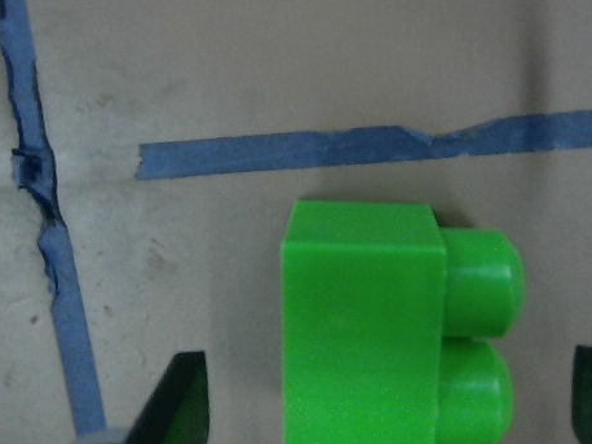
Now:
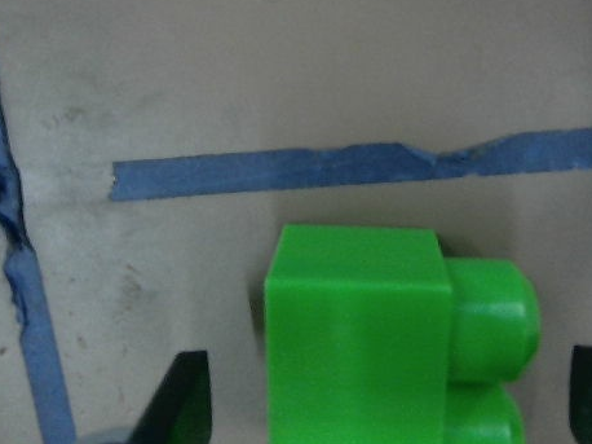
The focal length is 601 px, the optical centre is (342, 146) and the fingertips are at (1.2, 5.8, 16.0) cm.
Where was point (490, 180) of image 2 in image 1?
[480, 159]
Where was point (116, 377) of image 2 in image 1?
[140, 343]
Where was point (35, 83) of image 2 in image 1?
[70, 72]
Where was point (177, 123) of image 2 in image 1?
[198, 109]
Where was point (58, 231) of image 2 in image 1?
[89, 207]
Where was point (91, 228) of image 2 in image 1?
[118, 205]
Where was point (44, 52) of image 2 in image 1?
[78, 44]
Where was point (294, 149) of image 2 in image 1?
[303, 132]
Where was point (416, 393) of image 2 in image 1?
[414, 347]
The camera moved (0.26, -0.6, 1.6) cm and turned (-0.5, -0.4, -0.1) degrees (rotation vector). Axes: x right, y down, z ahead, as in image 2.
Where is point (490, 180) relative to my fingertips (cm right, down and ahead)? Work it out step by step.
In image 1: (480, 159)
Lens distortion: small
With the camera's turn undone = (480, 159) rotated by (0.5, 0.4, 0.1) degrees = (484, 154)
Disparity in y = 154 − 180 = -26 px
Pixels from centre = 154 − 146 = 8 px
Depth = (focal length × move down − pixels from centre × move ahead) ÷ disparity = (601 × (-0.6) − 8 × 1.6) ÷ (-26) = (-360.6 − 12.8) ÷ (-26) = -373.4 ÷ (-26) = 14.4 cm
Right of the camera = (x − centre x) × depth ÷ focal length = (490 − 342) × 14.4 ÷ 601 = 3.5 cm
Down from the camera = (y − centre y) × depth ÷ focal length = (180 − 146) × 14.4 ÷ 601 = 0.8 cm
Offset = (right, down, depth) − fingertips = (3.5, 0.8, 14.4) − (1.2, 5.8, 16.0) = (2.3, -5.0, -1.6) cm
Between the fingers? no
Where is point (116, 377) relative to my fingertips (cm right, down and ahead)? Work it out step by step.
In image 1: (140, 343)
Lens distortion: small
With the camera's turn undone = (140, 343) rotated by (0.5, 0.4, 0.1) degrees = (145, 336)
Disparity in y = 336 − 377 = -41 px
Pixels from centre = 336 − 146 = 190 px
Depth = (focal length × move down − pixels from centre × move ahead) ÷ disparity = (601 × (-0.6) − 190 × 1.6) ÷ (-41) = (-360.6 − 304) ÷ (-41) = -664.6 ÷ (-41) = 16.2 cm
Right of the camera = (x − centre x) × depth ÷ focal length = (116 − 342) × 16.2 ÷ 601 = -6.1 cm
Down from the camera = (y − centre y) × depth ÷ focal length = (377 − 146) × 16.2 ÷ 601 = 6.2 cm
Offset = (right, down, depth) − fingertips = (-6.1, 6.2, 16.2) − (1.2, 5.8, 16.0) = (-7.3, 0.4, 0.2) cm
Between the fingers? no
